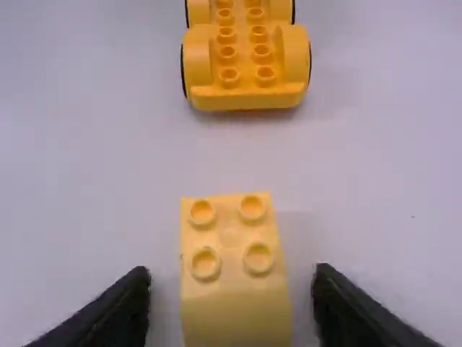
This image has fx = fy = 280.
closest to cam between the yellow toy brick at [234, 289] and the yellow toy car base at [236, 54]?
the yellow toy brick
